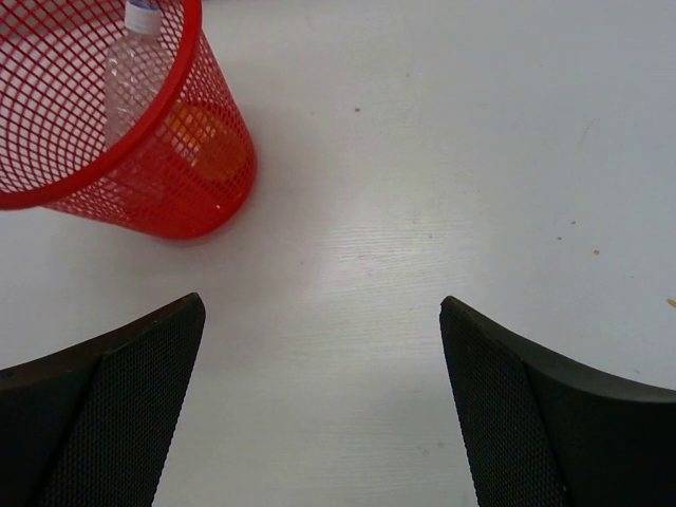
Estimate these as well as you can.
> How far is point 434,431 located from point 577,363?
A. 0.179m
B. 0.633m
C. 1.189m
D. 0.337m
D.
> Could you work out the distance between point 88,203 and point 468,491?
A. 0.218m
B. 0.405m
B.
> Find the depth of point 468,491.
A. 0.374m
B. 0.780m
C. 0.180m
A.
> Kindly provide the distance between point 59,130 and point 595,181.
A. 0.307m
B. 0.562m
B.
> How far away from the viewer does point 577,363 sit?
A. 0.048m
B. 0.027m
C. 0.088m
C.
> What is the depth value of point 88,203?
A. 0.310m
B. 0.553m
A.
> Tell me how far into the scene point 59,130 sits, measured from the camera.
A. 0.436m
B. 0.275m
A.
